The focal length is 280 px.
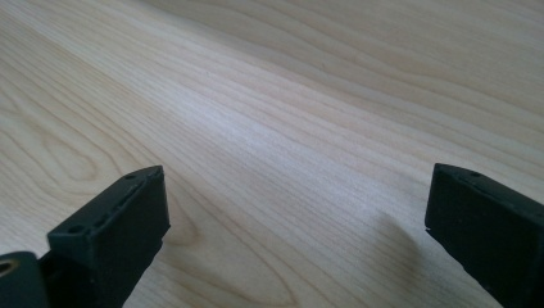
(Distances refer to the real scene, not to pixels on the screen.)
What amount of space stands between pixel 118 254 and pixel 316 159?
0.08 metres

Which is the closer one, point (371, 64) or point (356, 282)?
point (356, 282)

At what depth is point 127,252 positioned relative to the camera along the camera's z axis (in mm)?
64

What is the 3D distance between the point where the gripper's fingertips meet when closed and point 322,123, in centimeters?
2.9

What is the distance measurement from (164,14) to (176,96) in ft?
0.21

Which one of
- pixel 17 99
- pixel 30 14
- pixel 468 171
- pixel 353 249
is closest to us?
pixel 468 171

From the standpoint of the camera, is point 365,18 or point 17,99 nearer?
point 17,99

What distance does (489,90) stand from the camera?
0.459 ft

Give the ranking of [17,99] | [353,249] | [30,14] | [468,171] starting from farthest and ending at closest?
[30,14] → [17,99] → [353,249] → [468,171]

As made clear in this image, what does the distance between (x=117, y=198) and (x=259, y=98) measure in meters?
0.08

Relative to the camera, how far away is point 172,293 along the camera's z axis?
9.3 centimetres

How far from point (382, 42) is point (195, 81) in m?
0.10

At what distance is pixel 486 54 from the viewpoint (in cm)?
15.3

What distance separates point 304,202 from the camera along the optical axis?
0.11m

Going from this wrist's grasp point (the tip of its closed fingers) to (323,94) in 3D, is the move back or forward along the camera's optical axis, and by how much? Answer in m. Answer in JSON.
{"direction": "forward", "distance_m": 0.023}

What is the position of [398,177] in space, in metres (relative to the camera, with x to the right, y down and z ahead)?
(0.053, 0.010, 0.116)

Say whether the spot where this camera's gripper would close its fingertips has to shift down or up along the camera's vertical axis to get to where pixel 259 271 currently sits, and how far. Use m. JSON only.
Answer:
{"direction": "down", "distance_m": 0.034}

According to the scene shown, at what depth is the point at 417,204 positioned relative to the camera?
0.11 m

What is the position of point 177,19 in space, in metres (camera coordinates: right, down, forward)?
(-0.053, -0.076, 0.158)

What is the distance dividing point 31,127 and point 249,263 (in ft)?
0.36

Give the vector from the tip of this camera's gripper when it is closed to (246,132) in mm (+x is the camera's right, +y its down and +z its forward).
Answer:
(-20, -16, 11)

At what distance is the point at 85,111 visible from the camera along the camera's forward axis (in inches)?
4.95

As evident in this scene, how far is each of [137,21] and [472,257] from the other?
184mm

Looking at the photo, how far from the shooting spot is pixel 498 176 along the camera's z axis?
0.12m

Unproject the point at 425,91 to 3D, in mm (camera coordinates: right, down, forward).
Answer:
(77, -31, 138)

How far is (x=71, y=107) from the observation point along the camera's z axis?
127 mm
